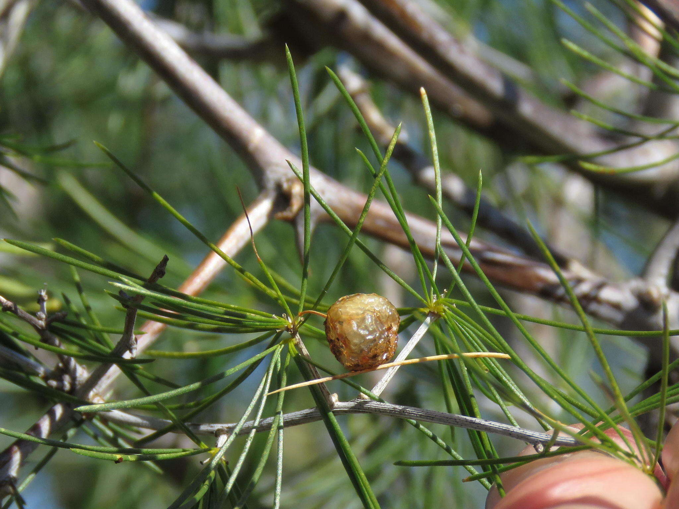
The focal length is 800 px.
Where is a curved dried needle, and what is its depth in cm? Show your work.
Position in the image: (397, 364)
Edge pixels: (267, 394), (505, 354)
Span in pixels = sqrt((505 - 267)^2 + (394 - 354)^2) = 241 px
True span ≈ 2.7 cm
Distance from the camera = focal length * true span / span in pixels = 800 * 2.7 / 241 = 9.0 cm
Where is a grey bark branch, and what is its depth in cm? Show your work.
Position in the image: (352, 409)
Edge pixels: (101, 416), (576, 443)
Span in pixels = sqrt((576 - 101)^2 + (443 - 416)^2) = 476 px
True span ≈ 5.3 cm
Distance from the camera = focal length * true span / span in pixels = 800 * 5.3 / 476 = 8.9 cm
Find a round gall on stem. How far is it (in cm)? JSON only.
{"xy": [362, 330], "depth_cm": 8.7}
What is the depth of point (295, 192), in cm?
11.9
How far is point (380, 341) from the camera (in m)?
0.09
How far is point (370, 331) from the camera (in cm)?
8.8
